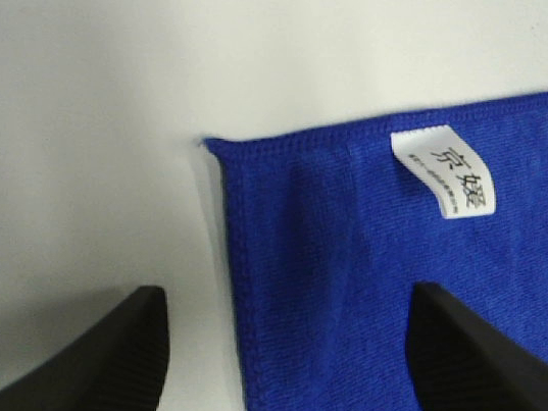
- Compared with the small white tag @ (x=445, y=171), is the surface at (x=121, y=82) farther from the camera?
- No.
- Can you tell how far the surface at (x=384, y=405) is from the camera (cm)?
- Approx. 15.7 centimeters.
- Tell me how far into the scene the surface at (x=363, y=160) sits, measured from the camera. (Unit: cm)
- Approx. 14.9 centimeters.
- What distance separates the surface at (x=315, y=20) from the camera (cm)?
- Approx. 14.1 centimeters.
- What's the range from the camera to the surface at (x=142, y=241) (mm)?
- Approx. 123 millimeters.
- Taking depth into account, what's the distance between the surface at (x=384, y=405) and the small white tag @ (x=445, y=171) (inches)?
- Approx. 2.9 inches.
